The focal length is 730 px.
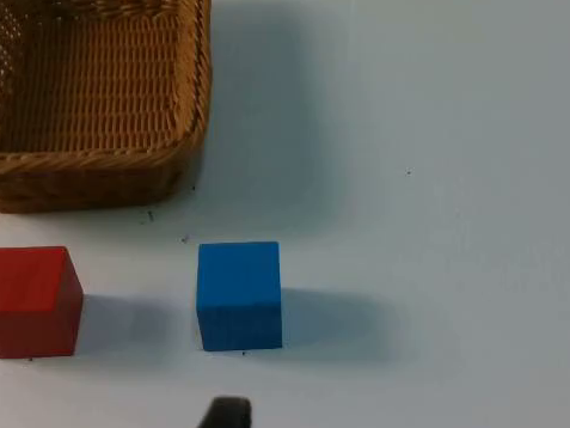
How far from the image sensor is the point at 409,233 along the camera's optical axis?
1.739ft

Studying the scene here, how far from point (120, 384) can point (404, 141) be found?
30.1 cm

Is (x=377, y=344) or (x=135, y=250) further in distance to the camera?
(x=135, y=250)

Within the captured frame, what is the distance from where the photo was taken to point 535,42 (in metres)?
0.696

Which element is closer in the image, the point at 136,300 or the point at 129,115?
the point at 136,300

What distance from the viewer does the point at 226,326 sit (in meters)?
0.440

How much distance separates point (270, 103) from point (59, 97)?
0.183 metres

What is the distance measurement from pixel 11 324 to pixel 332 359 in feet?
0.644

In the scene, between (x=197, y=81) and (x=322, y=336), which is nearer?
(x=322, y=336)

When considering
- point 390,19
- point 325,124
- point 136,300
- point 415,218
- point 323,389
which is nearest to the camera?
point 323,389

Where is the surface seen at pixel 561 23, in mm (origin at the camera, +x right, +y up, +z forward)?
(263, 181, 716)

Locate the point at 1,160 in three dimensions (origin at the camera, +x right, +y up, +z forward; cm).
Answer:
(-18.6, 3.5, 48.3)

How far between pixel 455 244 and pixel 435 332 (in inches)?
3.18

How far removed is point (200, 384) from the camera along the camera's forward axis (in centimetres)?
44.5

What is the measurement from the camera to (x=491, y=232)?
0.530m

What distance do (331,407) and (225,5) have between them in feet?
1.506

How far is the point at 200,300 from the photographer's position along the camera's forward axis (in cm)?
42.7

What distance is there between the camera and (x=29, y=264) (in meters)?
0.446

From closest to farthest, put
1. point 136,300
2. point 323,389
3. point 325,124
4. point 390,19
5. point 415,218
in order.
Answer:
point 323,389 → point 136,300 → point 415,218 → point 325,124 → point 390,19

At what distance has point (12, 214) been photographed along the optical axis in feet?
1.791

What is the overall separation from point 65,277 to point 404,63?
1.231 feet

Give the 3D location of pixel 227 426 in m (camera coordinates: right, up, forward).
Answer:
(-0.008, -0.030, 0.102)

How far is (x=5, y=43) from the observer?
2.115 feet
